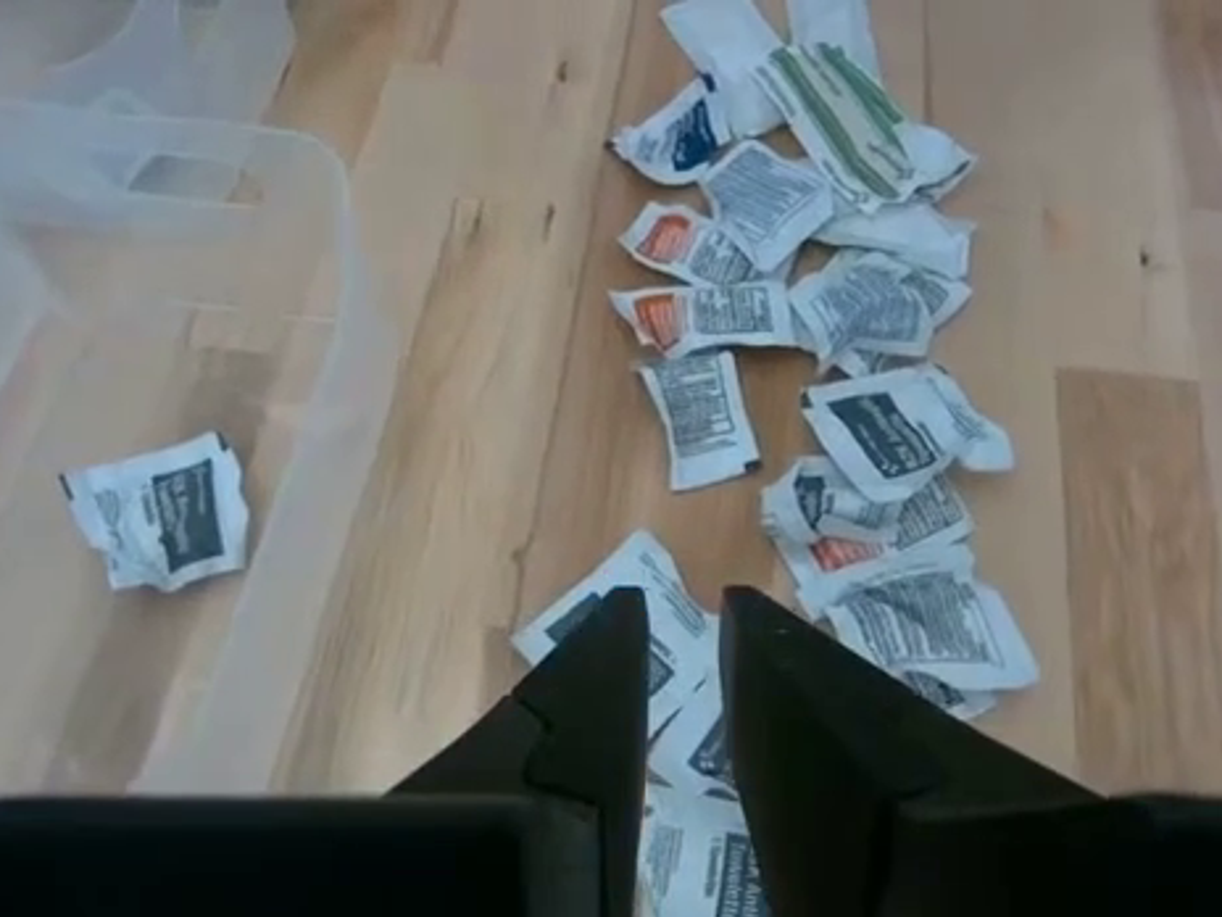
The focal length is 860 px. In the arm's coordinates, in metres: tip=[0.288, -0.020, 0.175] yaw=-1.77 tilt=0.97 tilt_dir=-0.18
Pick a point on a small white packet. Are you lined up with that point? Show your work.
Small white packet: at (161, 515)
Spot straight below the gripper: (667, 867)
Error right in the image ≈ -0.156 m
Error up in the image ≈ 0.101 m
Image right, in the arm's axes = (cos(yaw), sin(yaw)) = (cos(-1.77), sin(-1.77)) = (-0.198, -0.980)
Image up, in the arm's axes = (-sin(yaw), cos(yaw)) = (0.980, -0.198)
Move = error right × image right + error up × image up = -0.156 × (-0.198, -0.980) + 0.101 × (0.980, -0.198) = (0.130, 0.133) m
New position = tip + move = (0.288, -0.020) + (0.130, 0.133) = (0.418, 0.113) m
Length of the move = √(0.130² + 0.133²) = 0.186 m
Lined up (within 0.02 m)? 0.186 ≥ 0.02, so no
